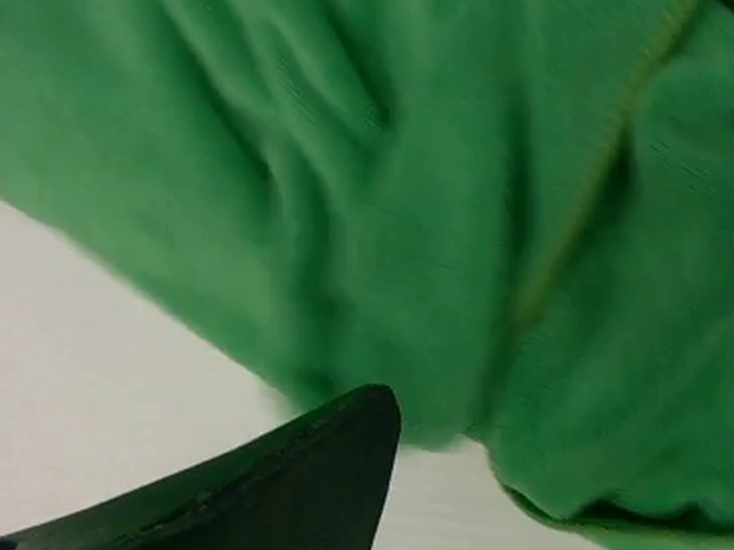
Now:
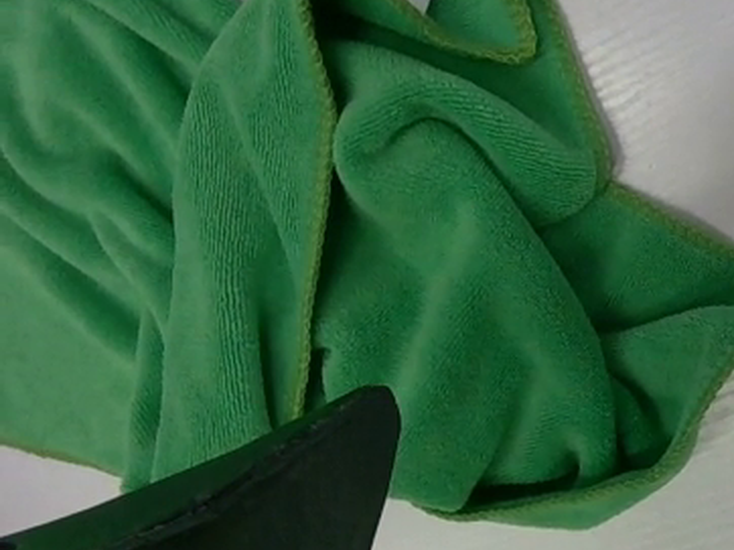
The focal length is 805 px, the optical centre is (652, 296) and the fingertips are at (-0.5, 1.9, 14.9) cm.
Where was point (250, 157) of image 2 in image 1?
[531, 61]
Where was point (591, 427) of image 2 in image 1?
out of view
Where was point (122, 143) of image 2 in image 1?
out of view
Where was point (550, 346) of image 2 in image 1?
out of view
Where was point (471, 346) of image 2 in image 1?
[673, 367]
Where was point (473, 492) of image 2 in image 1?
[589, 505]
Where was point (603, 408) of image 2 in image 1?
out of view
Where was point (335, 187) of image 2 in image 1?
[624, 138]
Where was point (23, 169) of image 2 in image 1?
out of view
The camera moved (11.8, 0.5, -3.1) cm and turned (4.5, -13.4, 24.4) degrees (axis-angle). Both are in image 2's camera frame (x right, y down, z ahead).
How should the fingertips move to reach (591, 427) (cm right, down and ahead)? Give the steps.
In image 1: out of view, so can't triangulate
Depth by eye ≈ 23.9 cm
Right of the camera = (x − centre x) × depth / focal length = (591 − 652) × 23.9 / 805 = -1.8 cm
Down from the camera = (y − centre y) × depth / focal length = (427 − 296) × 23.9 / 805 = 3.9 cm
From the fingertips = (right, down, depth) − fingertips = (-1.8, 3.9, 23.9) − (-0.5, 1.9, 14.9) = (-1.3, 2.0, 9.0) cm
Would the fingertips close on that exact spot? no
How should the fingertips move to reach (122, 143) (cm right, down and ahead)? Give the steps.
In image 1: out of view, so can't triangulate
Depth by eye ≈ 26.1 cm
Right of the camera ≈ -17.5 cm
Down from the camera ≈ -5.0 cm
From the fingertips = (right, down, depth) − fingertips = (-17.5, -5.0, 26.1) − (-0.5, 1.9, 14.9) = (-17.0, -6.9, 11.2) cm
Would the fingertips close on that exact spot? no
